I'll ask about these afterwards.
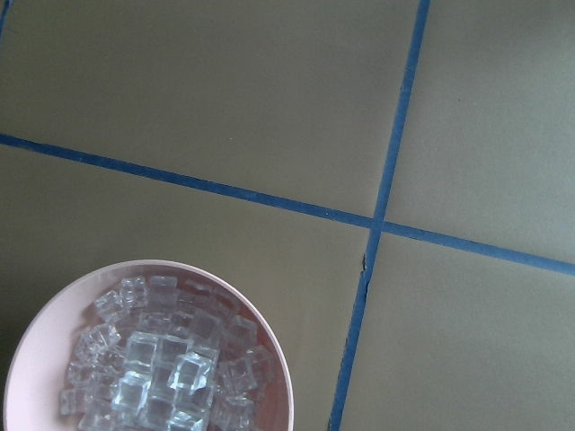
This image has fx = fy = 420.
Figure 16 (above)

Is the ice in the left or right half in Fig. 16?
left

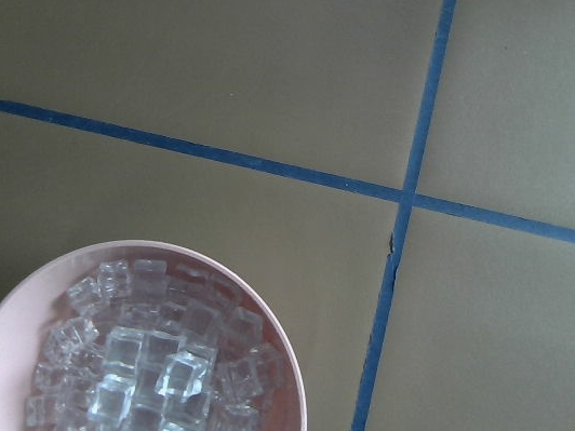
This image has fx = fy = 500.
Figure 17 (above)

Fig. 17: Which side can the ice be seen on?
left

